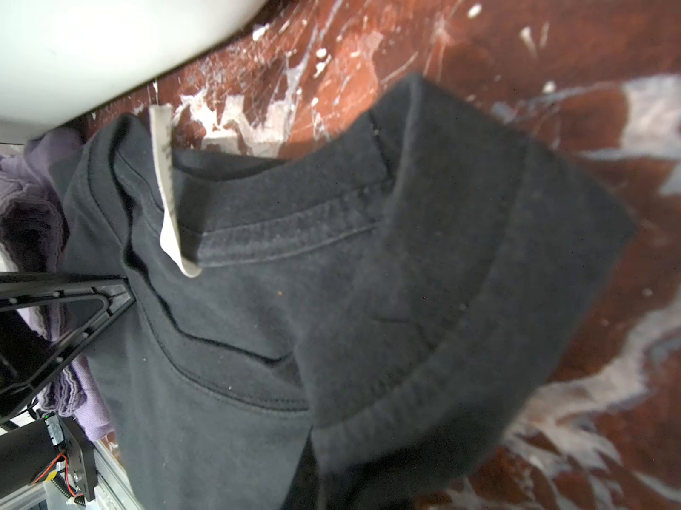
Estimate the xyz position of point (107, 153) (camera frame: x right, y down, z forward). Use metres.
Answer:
(-0.127, -0.052, 0.158)

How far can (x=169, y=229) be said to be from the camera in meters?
0.12

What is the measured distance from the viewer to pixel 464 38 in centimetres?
7.0

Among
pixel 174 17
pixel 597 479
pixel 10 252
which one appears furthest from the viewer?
pixel 10 252

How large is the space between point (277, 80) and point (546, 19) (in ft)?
0.27

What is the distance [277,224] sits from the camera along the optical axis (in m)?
0.10

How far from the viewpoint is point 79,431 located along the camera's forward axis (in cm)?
33.5

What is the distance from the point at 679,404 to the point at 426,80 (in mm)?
84

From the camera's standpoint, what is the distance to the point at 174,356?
0.15 m

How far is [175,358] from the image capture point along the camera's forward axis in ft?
0.48

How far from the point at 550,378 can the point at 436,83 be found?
74 millimetres

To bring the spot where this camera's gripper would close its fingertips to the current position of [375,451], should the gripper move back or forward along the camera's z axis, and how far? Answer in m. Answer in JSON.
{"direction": "back", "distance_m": 0.023}

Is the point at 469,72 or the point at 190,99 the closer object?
the point at 469,72

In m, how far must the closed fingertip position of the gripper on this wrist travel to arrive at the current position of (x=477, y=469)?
0.04

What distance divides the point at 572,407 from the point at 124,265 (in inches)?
7.95

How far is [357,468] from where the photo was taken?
0.07 meters

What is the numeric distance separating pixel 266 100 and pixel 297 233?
5.3 cm

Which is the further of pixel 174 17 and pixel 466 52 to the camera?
pixel 174 17

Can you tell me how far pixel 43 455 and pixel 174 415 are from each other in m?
0.35

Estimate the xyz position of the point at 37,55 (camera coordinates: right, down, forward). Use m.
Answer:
(-0.109, -0.067, 0.105)

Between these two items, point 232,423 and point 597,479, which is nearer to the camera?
point 597,479

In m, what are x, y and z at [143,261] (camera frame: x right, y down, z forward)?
(-0.107, 0.003, 0.157)

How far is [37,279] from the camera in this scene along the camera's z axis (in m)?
0.15

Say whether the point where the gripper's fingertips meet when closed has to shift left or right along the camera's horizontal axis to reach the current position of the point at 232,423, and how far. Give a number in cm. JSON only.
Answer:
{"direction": "left", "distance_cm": 4.5}

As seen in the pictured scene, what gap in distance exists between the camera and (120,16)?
3.54 inches

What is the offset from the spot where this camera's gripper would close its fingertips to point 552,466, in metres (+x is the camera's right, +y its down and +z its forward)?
(0.053, -0.002, -0.024)

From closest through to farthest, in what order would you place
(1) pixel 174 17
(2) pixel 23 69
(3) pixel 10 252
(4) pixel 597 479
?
1. (4) pixel 597 479
2. (1) pixel 174 17
3. (2) pixel 23 69
4. (3) pixel 10 252
